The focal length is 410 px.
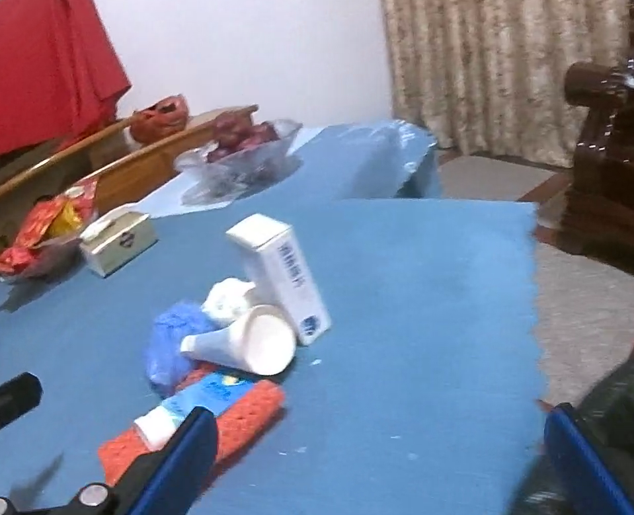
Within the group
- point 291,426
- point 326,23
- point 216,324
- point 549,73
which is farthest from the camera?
point 326,23

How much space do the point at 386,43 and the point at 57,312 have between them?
254.2cm

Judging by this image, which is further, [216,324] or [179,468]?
[216,324]

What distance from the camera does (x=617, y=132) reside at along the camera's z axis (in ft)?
3.221

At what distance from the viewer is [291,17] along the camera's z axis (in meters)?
1.967

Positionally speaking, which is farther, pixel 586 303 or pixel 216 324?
pixel 586 303

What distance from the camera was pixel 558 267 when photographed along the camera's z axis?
113.9cm

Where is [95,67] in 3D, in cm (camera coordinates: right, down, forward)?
(-82.2, -68.8, 119.6)

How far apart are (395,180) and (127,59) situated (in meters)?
1.404

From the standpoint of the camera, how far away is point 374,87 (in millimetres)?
2464

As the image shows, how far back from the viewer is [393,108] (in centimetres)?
262.1

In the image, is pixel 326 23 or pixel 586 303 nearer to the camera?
pixel 586 303

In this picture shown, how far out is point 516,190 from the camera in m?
1.702

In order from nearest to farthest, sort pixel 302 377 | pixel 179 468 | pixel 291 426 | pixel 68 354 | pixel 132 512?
pixel 132 512, pixel 179 468, pixel 291 426, pixel 302 377, pixel 68 354

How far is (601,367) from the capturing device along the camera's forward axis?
0.765 meters

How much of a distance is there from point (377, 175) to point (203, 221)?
36.9 centimetres

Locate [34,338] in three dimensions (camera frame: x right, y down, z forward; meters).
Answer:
(-0.437, 0.108, 0.502)

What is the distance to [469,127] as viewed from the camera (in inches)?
87.31

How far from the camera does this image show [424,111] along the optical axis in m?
2.427

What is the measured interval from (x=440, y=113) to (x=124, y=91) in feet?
5.950

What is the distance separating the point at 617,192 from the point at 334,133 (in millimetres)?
851

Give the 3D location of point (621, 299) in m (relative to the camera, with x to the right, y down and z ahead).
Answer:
(0.870, 0.106, 0.930)

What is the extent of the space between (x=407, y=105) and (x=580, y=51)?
1.213m
